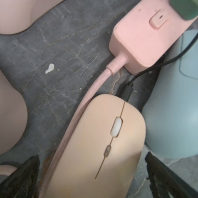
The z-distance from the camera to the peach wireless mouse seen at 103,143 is 9.0 cm.
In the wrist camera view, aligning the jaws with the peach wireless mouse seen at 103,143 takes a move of 0.8 cm to the right and 1.6 cm up.
